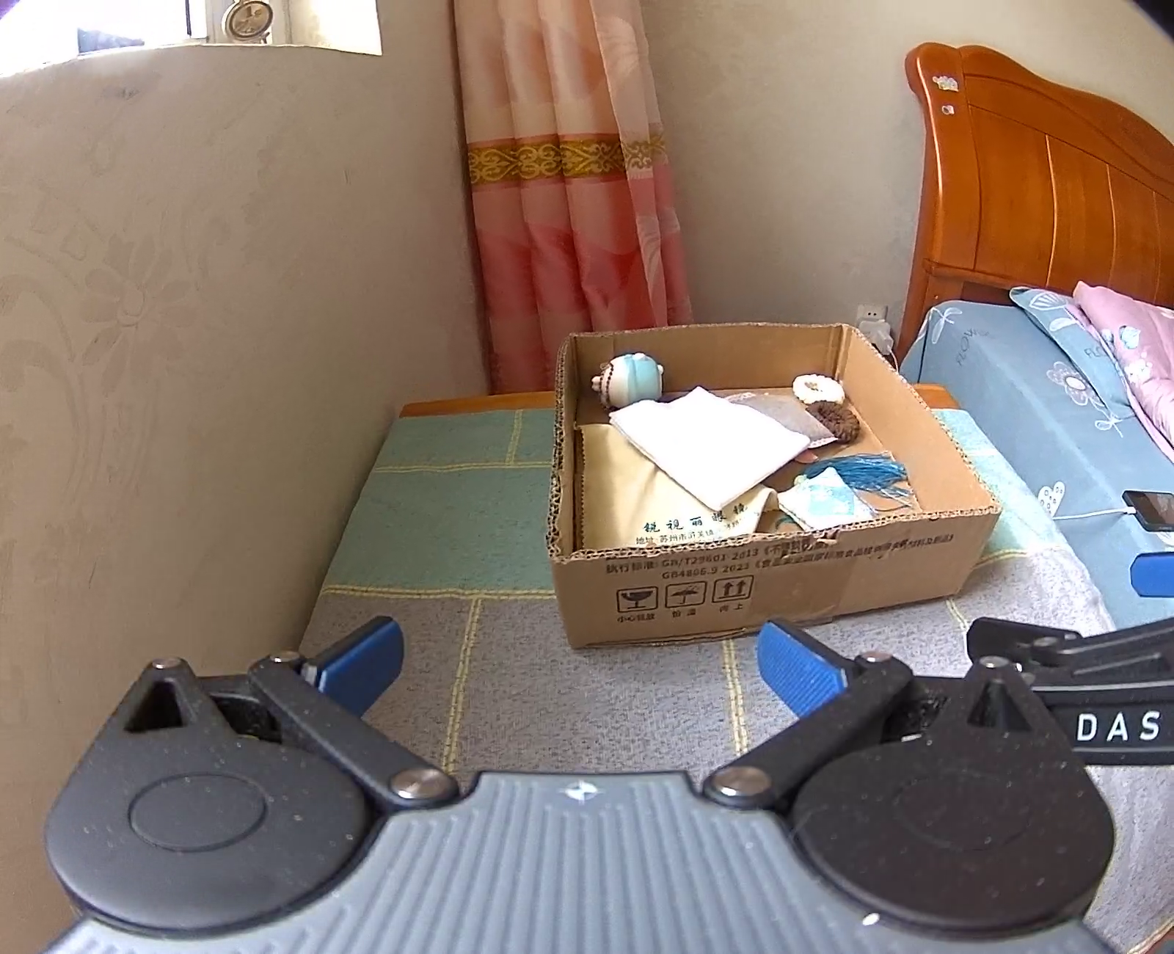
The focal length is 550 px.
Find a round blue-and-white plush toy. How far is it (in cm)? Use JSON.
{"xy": [629, 379], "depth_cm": 41.4}
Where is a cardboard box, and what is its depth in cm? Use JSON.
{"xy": [687, 591], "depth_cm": 26.2}
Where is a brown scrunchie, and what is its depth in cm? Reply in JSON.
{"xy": [837, 419], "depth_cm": 39.2}
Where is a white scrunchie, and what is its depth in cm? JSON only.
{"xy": [813, 389], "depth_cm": 44.4}
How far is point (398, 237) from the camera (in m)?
0.50
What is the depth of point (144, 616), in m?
0.19
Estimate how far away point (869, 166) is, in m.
0.96
